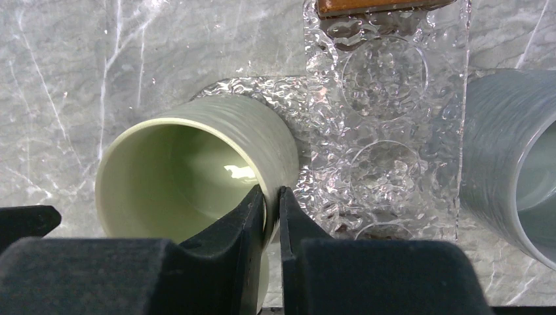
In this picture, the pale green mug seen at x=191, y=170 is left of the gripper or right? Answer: left
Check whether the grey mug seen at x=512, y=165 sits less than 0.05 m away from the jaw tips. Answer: No
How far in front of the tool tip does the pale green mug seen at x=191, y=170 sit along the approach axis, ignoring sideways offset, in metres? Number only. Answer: 0.04
